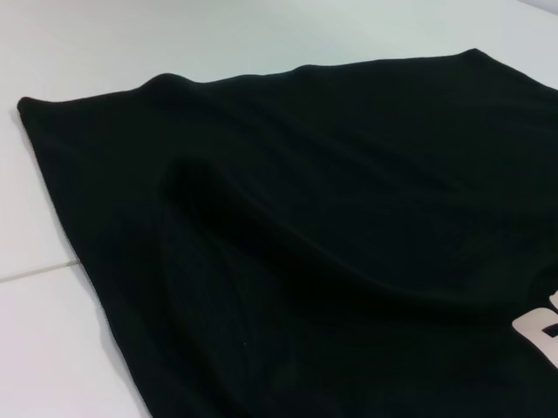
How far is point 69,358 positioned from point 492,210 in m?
0.283

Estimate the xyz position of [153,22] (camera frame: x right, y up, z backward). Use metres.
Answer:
(-0.140, 0.222, -0.625)

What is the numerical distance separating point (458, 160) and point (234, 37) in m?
0.311

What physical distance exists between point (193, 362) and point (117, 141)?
208 millimetres

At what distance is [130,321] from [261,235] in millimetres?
93

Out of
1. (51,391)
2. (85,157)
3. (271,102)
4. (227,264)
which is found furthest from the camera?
(271,102)

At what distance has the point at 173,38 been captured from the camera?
58.8 cm

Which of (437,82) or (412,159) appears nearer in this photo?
(412,159)

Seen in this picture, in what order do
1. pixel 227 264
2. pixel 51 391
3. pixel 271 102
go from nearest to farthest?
pixel 51 391, pixel 227 264, pixel 271 102

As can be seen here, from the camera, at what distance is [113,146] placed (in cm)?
38.6

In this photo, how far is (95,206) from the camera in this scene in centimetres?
32.9

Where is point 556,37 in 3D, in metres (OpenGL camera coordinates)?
(0.399, 0.246, -0.754)

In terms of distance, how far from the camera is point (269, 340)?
257 mm

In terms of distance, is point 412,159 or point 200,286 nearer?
point 200,286

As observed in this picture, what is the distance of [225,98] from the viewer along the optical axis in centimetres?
46.9

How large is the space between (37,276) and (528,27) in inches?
30.16

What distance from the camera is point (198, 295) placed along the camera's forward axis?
0.904ft

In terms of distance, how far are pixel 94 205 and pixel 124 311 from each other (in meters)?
0.092

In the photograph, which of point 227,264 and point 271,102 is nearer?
point 227,264

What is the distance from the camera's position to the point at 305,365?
24.8cm

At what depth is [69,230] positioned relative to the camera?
0.311 metres

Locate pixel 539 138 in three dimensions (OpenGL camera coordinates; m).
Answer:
(0.231, 0.064, -0.466)

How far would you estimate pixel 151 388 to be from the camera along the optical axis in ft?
0.759
